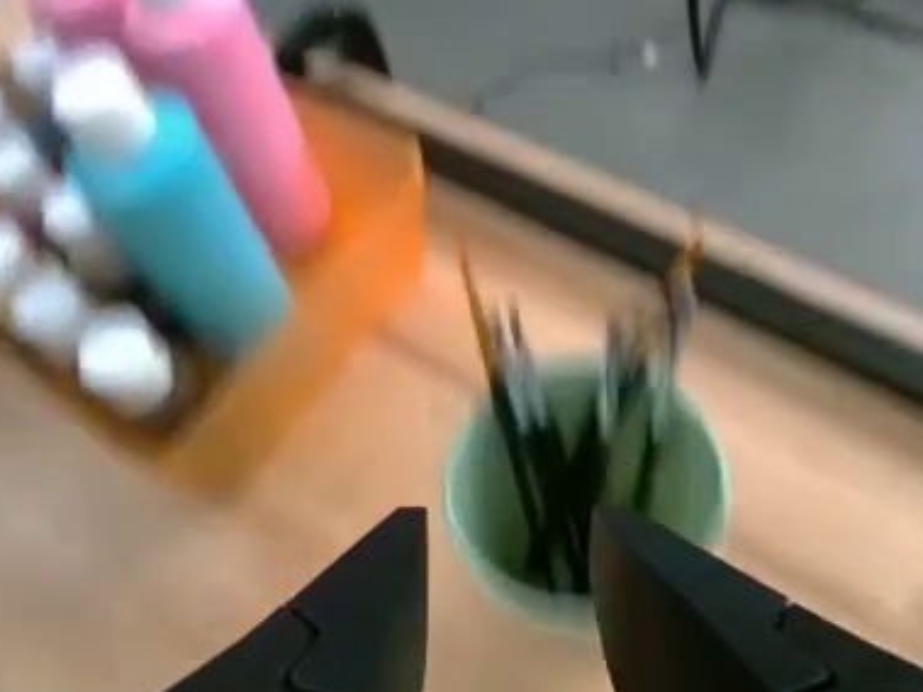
In the gripper's forward direction, the gap from the tips to the tall blue bottle at pixel column 147, row 174 measures 18.3 centimetres.
For the fingertips to be even with the tall pink bottle at pixel column 196, row 45, the arm must advance 23.9 centimetres.
The left-right offset of the tall pink bottle at pixel column 196, row 45 with respect to the end effector is 10.8 centimetres left.
Aligning the fingers with the tall blue bottle at pixel column 147, row 174, as seen in the wrist camera, takes a vertical move of 3.3 centimetres up.
To line the gripper up with the tall pink bottle at pixel column 196, row 45 in its own frame, it must move 7.7 centimetres up.
